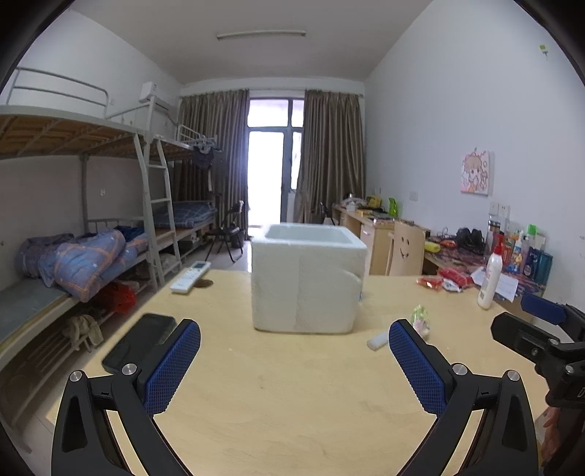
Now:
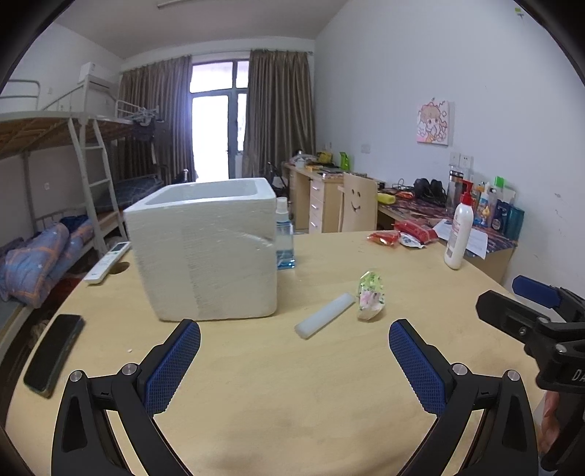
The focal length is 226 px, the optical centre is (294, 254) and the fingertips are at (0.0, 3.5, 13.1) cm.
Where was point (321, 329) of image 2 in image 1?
[384, 345]
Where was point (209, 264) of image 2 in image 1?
[314, 290]
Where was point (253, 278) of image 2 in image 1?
[342, 304]
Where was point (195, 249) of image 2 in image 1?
[305, 278]
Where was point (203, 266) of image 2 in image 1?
[308, 291]
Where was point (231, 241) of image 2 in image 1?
[333, 275]
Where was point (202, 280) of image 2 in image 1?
[304, 301]
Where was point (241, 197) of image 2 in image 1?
[344, 245]
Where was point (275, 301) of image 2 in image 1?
[352, 323]
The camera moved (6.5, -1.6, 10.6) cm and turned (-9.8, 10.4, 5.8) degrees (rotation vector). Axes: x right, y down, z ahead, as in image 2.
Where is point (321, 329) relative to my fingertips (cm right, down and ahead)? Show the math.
Match in image 1: (384, 345)
Lens distortion: too large to triangulate
Depth by eye: about 27.5 cm
Right of the camera: about 3.5 cm
Down from the camera: about 9.5 cm
From the fingertips = (right, down, depth) - fingertips = (3.5, 9.5, 27.5) - (0.0, 3.5, 13.1) = (3.5, 6.0, 14.4) cm
Between the fingers? no
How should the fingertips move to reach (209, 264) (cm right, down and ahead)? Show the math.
Match in image 1: (314, 290)
Lens distortion: too large to triangulate
Depth by eye: about 24.1 cm
Right of the camera: about -9.5 cm
Down from the camera: about 1.1 cm
From the fingertips = (right, down, depth) - fingertips = (-9.5, 1.1, 24.1) - (0.0, 3.5, 13.1) = (-9.5, -2.4, 11.0) cm
Between the fingers? no
